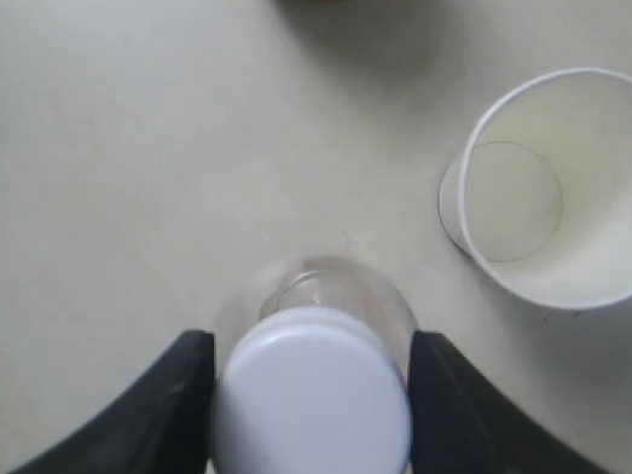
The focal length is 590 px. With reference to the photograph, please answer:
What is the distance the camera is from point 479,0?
263 millimetres

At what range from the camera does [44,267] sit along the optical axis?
0.272 meters

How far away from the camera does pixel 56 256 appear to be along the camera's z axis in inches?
10.70

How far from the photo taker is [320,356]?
0.333 ft

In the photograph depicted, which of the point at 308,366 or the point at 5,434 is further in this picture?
the point at 5,434

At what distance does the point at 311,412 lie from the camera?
10.1 cm

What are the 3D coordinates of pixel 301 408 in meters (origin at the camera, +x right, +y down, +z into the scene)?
(-0.002, 0.025, 0.088)

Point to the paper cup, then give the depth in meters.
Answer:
(572, 185), 0.253 meters

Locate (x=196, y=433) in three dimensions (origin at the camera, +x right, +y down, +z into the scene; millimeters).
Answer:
(-19, 31, 97)

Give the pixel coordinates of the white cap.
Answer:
(309, 425)

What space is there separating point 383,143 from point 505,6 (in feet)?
0.265

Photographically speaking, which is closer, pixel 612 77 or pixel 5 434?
pixel 612 77

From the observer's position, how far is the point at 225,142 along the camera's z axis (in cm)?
26.8

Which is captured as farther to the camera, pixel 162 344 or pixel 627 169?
pixel 162 344

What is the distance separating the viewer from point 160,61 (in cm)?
26.9

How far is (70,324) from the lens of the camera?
272mm

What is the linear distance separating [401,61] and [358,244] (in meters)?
0.085

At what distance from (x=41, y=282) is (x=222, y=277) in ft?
0.269
